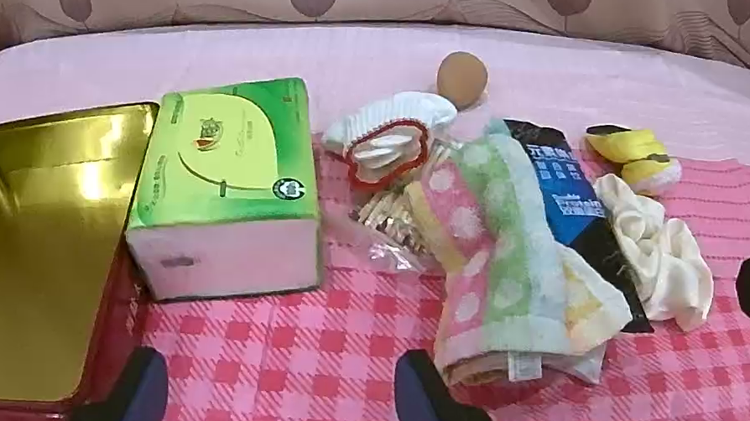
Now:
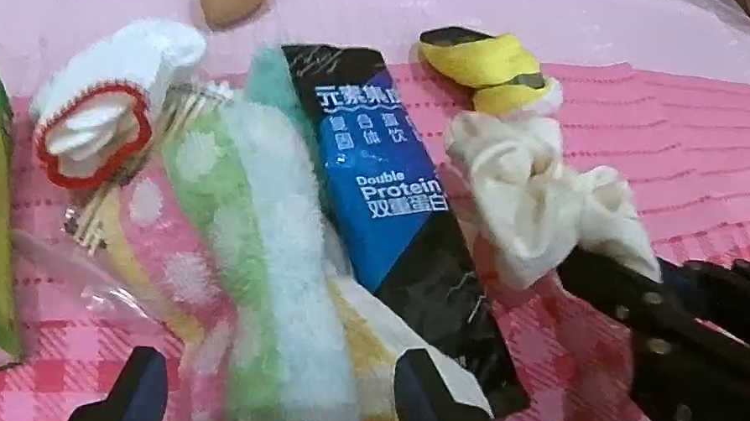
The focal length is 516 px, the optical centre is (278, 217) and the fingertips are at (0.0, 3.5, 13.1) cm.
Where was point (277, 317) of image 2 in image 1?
[525, 231]
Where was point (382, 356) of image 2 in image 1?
[572, 278]
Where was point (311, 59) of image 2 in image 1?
[522, 130]
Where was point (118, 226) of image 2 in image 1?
[420, 194]
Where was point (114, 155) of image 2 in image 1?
[397, 169]
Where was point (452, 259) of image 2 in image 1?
[609, 255]
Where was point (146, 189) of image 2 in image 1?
[441, 173]
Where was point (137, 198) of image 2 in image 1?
[434, 178]
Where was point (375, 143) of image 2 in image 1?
[563, 178]
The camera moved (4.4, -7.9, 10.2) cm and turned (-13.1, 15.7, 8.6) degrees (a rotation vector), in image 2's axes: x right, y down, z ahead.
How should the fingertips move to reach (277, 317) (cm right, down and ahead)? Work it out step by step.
In image 1: (525, 231)
Lens distortion: large, but it has little effect on this depth
With the camera's turn undone = (525, 231) rotated by (13.1, -15.7, -8.6) degrees = (363, 90)
Parallax in y = 90 - 317 = -227 px
Pixels from centre = 90 - 217 = -127 px
Depth = (focal length · move down - pixels from centre · move ahead) / parallax = (516 · (-7.9) - (-127) · 10.2) / (-227) = (-4076.4 - (-1295.4)) / (-227) = -2781 / (-227) = 12.3 cm
Right of the camera = (x - centre x) · depth / focal length = (277 - 278) · 12.3 / 516 = 0.0 cm
Down from the camera = (y - centre y) · depth / focal length = (317 - 217) · 12.3 / 516 = 2.4 cm
Offset = (right, down, depth) - fingertips = (0.0, 2.4, 12.3) - (0.0, 3.5, 13.1) = (0.0, -1.1, -0.8) cm
Between the fingers? maybe
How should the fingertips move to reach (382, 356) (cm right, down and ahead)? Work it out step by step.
In image 1: (572, 278)
Lens distortion: large, but it has little effect on this depth
With the camera's turn undone = (572, 278) rotated by (13.1, -15.7, -8.6) degrees = (405, 129)
Parallax in y = 129 - 356 = -227 px
Pixels from centre = 129 - 217 = -88 px
Depth = (focal length · move down - pixels from centre · move ahead) / parallax = (516 · (-7.9) - (-88) · 10.2) / (-227) = (-4076.4 - (-897.6)) / (-227) = -3178.8 / (-227) = 14.0 cm
Right of the camera ≈ 2.9 cm
Down from the camera ≈ 4.0 cm
Offset = (right, down, depth) - fingertips = (2.9, 4.0, 14.0) - (0.0, 3.5, 13.1) = (2.9, 0.5, 0.9) cm
Between the fingers? maybe
